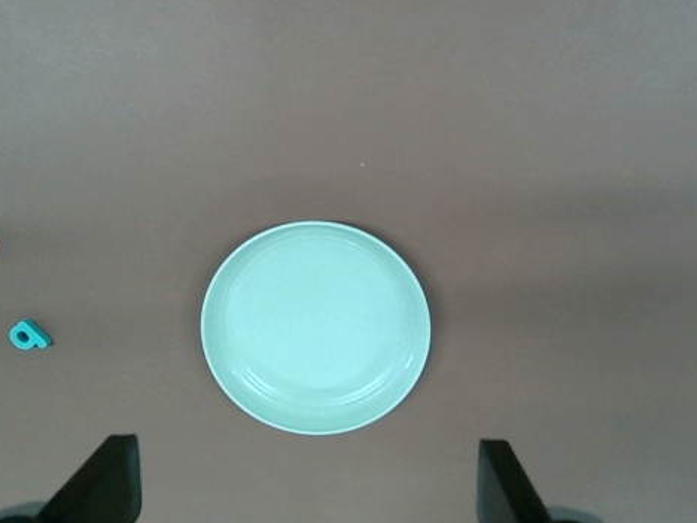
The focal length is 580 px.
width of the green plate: 0.199 metres
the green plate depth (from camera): 0.519 metres
